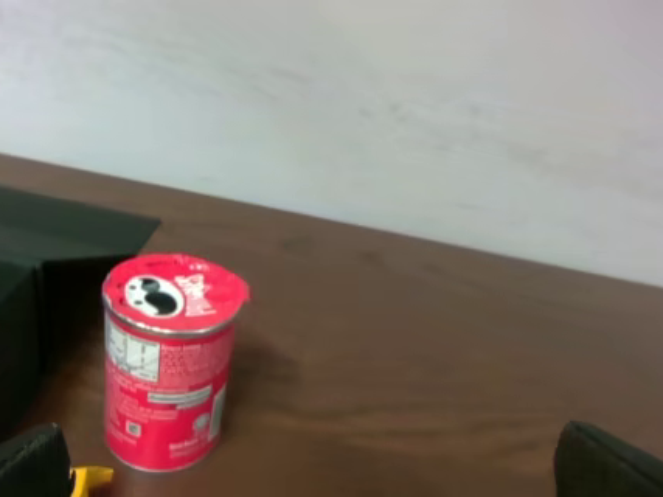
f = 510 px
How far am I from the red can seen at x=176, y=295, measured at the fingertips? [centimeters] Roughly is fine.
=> about 17 centimeters
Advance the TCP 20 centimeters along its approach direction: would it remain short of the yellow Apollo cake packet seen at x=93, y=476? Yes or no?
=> no
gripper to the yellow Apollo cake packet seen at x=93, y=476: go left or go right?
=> left
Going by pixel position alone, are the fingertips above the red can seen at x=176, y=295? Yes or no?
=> no
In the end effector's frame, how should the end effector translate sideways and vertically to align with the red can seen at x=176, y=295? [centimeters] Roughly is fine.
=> 7 centimeters to the left, then 4 centimeters down
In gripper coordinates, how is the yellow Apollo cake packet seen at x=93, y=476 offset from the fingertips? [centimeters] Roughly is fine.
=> 11 centimeters to the left, then 12 centimeters down, then 11 centimeters forward
